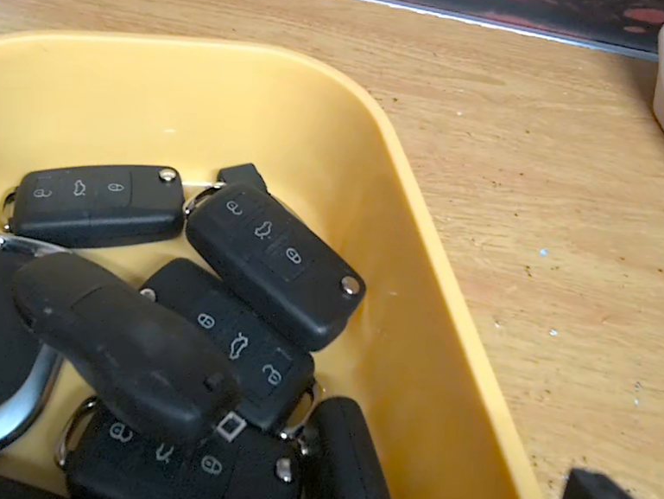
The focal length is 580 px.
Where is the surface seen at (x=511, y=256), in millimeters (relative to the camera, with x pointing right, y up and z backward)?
(81, -1, -279)

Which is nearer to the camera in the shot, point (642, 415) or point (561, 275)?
point (642, 415)

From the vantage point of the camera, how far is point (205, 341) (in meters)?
0.173

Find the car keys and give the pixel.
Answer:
[232,333]

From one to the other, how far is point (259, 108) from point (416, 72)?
14.7cm

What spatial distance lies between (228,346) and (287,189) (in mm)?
92

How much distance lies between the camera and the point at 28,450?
0.562 feet

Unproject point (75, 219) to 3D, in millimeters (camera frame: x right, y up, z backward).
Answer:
(-98, 11, -213)

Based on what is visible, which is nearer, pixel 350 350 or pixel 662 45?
pixel 350 350

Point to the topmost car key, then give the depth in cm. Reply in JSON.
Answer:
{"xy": [124, 350], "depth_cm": 16.1}

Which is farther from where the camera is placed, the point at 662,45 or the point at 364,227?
the point at 662,45

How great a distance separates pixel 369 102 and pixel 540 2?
0.297 meters

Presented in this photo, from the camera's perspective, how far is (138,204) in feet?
0.739

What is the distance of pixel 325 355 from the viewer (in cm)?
22.0

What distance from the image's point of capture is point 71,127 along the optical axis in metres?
0.225

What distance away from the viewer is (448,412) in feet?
0.527

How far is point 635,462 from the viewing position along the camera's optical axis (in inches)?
9.00

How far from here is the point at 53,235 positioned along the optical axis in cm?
21.3

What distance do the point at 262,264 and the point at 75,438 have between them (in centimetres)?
7.7
